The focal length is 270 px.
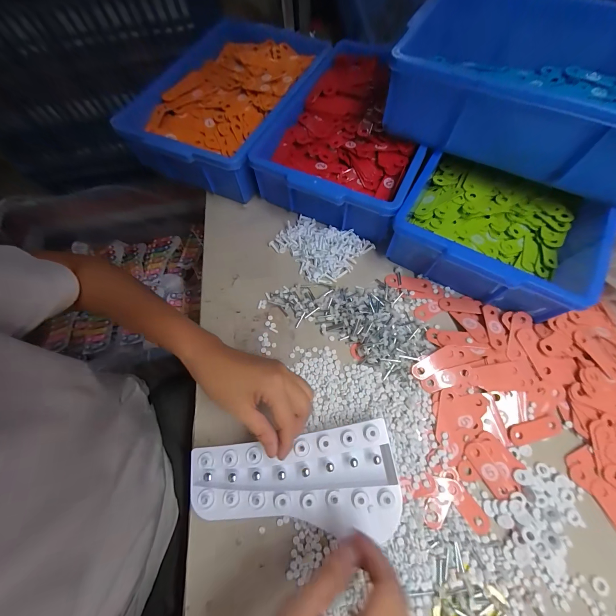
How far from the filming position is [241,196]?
1.495ft

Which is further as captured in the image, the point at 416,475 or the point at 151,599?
the point at 151,599

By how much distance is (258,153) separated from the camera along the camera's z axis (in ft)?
1.286

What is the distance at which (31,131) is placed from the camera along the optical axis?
32.54 inches

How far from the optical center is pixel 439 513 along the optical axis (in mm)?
301

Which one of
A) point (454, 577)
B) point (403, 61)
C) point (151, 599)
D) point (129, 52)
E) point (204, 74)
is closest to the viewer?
point (454, 577)

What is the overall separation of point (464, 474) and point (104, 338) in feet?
3.300

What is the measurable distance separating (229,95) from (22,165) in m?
0.933

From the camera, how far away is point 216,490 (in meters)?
0.292

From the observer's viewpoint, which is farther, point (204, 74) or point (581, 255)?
point (204, 74)

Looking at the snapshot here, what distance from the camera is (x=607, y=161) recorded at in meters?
0.303

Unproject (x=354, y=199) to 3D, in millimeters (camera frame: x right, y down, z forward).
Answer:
(64, -150, 367)

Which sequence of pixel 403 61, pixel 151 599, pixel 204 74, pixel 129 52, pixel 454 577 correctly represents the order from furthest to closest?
pixel 129 52 → pixel 204 74 → pixel 151 599 → pixel 403 61 → pixel 454 577

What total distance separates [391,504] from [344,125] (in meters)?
0.534

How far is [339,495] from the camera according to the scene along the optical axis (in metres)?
0.285

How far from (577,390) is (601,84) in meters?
0.435

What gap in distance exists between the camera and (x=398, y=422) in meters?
0.335

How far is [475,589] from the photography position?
0.276 metres

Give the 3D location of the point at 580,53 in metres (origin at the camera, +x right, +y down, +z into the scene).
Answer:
(0.407, -0.381, 0.397)

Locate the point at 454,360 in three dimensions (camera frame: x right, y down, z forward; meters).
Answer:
(0.194, 0.070, 0.353)

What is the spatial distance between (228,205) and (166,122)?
0.175 metres

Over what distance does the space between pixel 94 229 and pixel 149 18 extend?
679 mm

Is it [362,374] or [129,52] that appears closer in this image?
[362,374]
